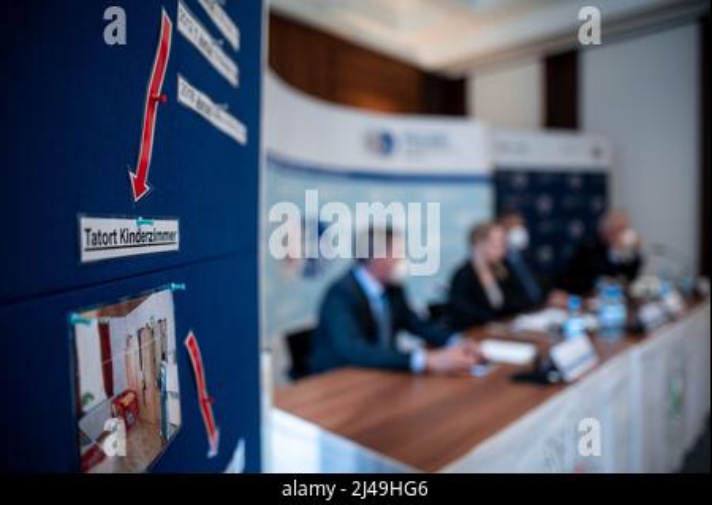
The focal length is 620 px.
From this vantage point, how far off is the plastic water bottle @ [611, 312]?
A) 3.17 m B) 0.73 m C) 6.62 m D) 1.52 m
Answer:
A) 3.17 m
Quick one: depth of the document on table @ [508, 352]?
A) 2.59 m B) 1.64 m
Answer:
A) 2.59 m
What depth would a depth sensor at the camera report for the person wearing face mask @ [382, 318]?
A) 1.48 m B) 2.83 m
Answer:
B) 2.83 m
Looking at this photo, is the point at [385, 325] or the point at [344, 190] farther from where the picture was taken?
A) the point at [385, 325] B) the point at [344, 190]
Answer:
B) the point at [344, 190]
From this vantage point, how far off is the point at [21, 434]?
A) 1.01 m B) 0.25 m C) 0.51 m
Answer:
A) 1.01 m
